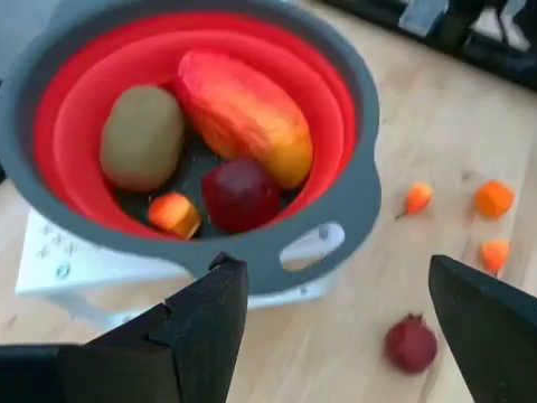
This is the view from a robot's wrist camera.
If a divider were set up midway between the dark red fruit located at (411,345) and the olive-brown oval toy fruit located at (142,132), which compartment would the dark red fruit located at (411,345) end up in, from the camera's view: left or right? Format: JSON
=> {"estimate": "right"}
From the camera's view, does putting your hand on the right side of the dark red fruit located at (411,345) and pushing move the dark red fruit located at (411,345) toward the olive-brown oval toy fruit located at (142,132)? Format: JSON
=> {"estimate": "yes"}
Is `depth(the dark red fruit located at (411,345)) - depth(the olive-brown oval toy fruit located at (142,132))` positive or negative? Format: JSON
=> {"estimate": "positive"}
